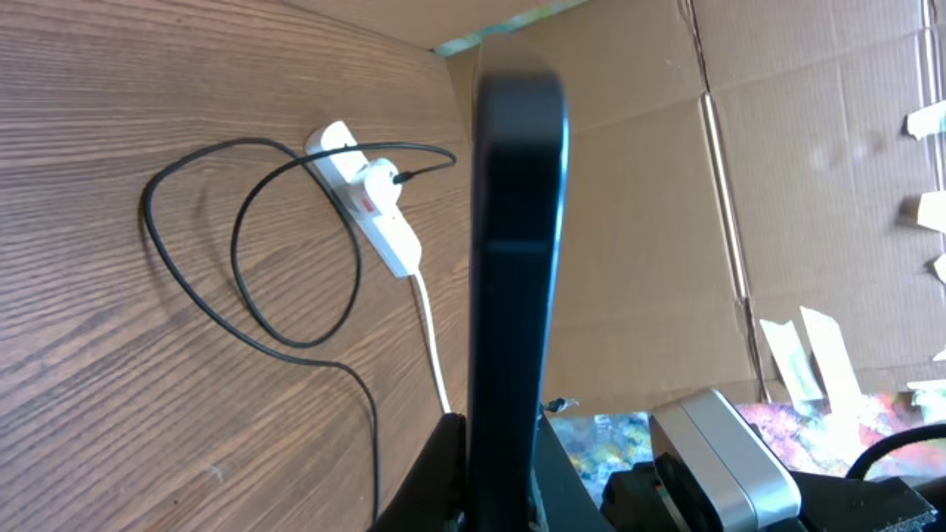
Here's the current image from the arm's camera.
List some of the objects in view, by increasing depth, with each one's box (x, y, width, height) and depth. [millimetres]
1. white power plug: [306, 121, 115, 157], 517 mm
2. brown cardboard sheet: [695, 0, 251, 392], 802 mm
3. brown cardboard sheet: [519, 0, 235, 414], 972 mm

